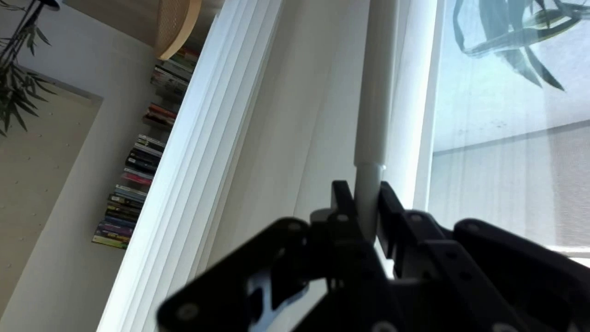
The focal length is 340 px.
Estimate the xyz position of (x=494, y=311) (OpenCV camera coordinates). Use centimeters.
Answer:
(4.3, 3.2, 7.4)

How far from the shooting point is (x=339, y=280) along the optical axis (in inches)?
3.57

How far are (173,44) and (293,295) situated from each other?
2.860ft

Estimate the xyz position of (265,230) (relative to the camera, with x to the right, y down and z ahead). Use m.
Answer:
(-0.011, 0.022, 0.118)

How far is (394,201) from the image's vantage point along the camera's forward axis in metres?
0.14

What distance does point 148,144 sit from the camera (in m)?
1.95

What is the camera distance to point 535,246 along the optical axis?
0.357 feet

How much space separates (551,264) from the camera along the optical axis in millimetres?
99

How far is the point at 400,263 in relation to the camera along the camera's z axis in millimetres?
130

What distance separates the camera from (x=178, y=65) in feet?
6.53

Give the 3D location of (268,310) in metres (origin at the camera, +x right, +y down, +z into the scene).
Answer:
(-0.009, 0.045, 0.105)

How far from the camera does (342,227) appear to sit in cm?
12.1

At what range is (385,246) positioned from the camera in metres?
0.14

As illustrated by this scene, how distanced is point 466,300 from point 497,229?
0.172 feet

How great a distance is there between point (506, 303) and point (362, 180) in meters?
0.08
